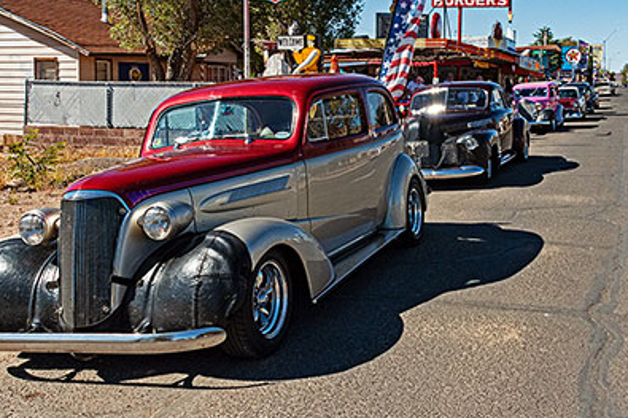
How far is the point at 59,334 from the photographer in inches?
173

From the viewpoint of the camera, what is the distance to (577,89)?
3248cm

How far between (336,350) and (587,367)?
1545 millimetres

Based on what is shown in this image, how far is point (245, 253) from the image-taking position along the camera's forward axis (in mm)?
4506

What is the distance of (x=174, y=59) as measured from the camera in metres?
25.4

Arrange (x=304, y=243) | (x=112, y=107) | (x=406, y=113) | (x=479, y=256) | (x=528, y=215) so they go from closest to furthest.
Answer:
(x=304, y=243) < (x=479, y=256) < (x=528, y=215) < (x=406, y=113) < (x=112, y=107)

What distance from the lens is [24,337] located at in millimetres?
4453

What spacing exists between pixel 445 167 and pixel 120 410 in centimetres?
873

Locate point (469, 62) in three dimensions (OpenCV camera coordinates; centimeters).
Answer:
(535, -502, 2590)

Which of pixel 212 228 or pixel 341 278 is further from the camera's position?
pixel 341 278

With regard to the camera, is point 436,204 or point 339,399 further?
point 436,204

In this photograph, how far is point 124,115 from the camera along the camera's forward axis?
18840 millimetres

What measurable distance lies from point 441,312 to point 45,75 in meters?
22.6

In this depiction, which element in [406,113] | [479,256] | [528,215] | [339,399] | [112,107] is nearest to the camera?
[339,399]

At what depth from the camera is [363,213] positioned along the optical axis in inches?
266

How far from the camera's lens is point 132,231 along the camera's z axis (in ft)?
14.7

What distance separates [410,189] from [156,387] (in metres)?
4.03

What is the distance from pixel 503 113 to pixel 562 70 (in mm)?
49384

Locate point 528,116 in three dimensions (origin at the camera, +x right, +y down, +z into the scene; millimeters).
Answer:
(4943, -2121, 17342)

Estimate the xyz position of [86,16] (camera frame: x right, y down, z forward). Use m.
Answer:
(-8.52, -7.23, 29.02)

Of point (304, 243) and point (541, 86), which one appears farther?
point (541, 86)

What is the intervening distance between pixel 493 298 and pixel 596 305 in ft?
2.55

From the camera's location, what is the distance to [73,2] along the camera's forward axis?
3105 centimetres
